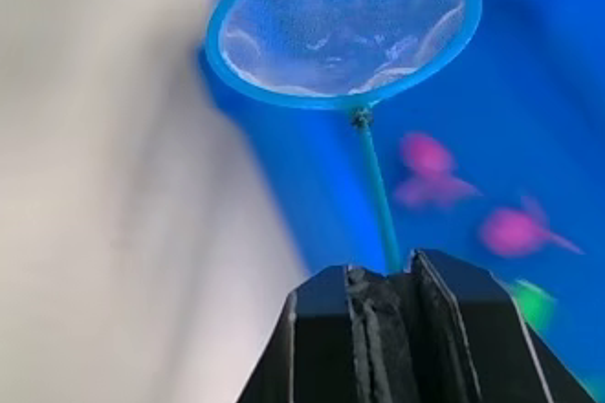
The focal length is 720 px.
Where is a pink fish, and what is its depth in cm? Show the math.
Pixel: (428, 160)
Edges: (436, 141), (436, 204)
Size in the image = 204 - 141 = 63 px
Physical size ≈ 2.7 cm
Distance = focal length × physical size / size in the image = 720 × 2.7 / 63 = 30.9 cm
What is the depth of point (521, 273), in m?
0.279
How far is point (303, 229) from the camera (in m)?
0.266
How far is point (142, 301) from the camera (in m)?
0.268
